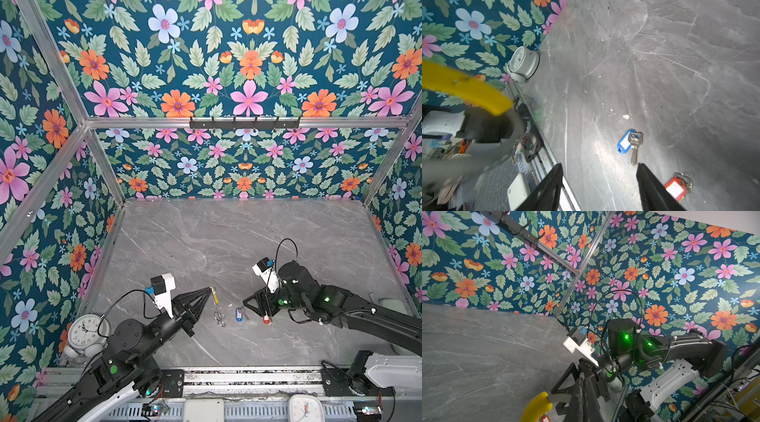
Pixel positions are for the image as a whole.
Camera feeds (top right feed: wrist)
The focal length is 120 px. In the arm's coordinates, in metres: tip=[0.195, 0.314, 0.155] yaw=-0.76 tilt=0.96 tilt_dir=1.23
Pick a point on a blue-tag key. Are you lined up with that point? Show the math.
Blue-tag key: pixel (632, 144)
Spot straight below the gripper: (639, 159)
Error right in the picture: about -0.009 m
Error up in the picture: about 0.024 m
Picture right, in the arm's axes = (cos(yaw), sin(yaw)) = (cos(-0.76), sin(-0.76)) = (0.725, -0.689)
Picture up, in the arm's axes = (-sin(yaw), cos(yaw)) = (0.689, 0.725)
Move = error right * picture right + error up * picture up = -0.009 * (0.725, -0.689) + 0.024 * (0.689, 0.725) = (0.010, 0.024) m
New position = tip + move = (0.195, 0.314) + (0.010, 0.024) = (0.205, 0.338) m
Length of the move = sqrt(0.010^2 + 0.024^2) = 0.026 m
Lined up (within 0.02 m)? 0.026 >= 0.02, so no
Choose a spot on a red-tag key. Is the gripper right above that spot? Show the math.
Red-tag key: pixel (675, 188)
Spot straight below the gripper: (639, 159)
Error right in the picture: about 0.046 m
Error up in the picture: about -0.036 m
Picture right, in the arm's axes = (cos(yaw), sin(yaw)) = (cos(-0.76), sin(-0.76)) = (0.725, -0.689)
Picture up, in the arm's axes = (-sin(yaw), cos(yaw)) = (0.689, 0.725)
Move = error right * picture right + error up * picture up = 0.046 * (0.725, -0.689) + (-0.036) * (0.689, 0.725) = (0.009, -0.058) m
New position = tip + move = (0.195, 0.314) + (0.009, -0.058) = (0.204, 0.256) m
Length of the move = sqrt(0.009^2 + (-0.058)^2) = 0.059 m
Lined up (within 0.02 m)? 0.059 >= 0.02, so no
